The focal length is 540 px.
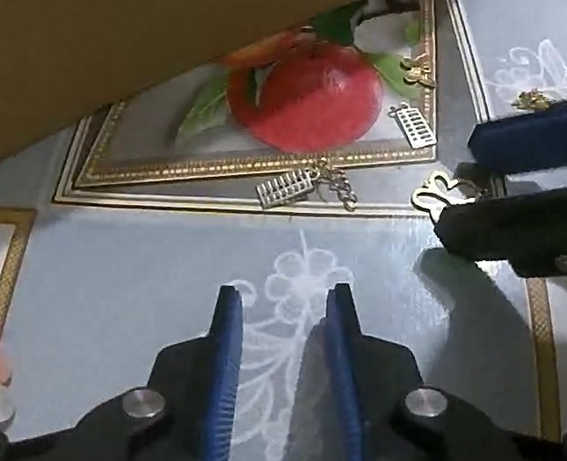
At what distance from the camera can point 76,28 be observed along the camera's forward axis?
13.5cm

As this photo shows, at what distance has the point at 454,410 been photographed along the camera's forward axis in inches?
3.14

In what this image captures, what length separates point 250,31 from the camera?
0.579 feet

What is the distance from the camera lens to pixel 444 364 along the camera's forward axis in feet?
0.417

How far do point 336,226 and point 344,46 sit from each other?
0.241 ft

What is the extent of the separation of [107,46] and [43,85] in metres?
0.023

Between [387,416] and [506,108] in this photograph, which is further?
[506,108]

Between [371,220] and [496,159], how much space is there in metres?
0.041

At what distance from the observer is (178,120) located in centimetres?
16.6

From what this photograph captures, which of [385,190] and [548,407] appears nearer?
[548,407]

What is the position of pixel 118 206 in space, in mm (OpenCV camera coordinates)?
(-48, -6, 151)

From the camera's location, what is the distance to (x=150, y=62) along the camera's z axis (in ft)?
0.534

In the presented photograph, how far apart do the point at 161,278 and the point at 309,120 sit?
0.067 m

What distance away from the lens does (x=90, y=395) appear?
12.3 cm

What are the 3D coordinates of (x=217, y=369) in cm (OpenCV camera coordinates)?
(-1.2, 2.5, 9.4)

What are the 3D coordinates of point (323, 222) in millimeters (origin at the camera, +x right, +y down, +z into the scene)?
(11, -2, 148)

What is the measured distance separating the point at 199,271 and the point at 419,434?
79 mm

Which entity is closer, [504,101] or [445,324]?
[445,324]

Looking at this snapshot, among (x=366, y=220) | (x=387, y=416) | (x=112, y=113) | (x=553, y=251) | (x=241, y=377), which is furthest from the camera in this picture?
(x=112, y=113)

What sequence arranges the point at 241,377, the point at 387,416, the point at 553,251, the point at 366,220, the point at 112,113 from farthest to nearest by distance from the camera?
the point at 112,113, the point at 366,220, the point at 241,377, the point at 553,251, the point at 387,416

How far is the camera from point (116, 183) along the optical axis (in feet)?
0.507

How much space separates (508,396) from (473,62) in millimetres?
118

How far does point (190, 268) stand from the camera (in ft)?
0.463
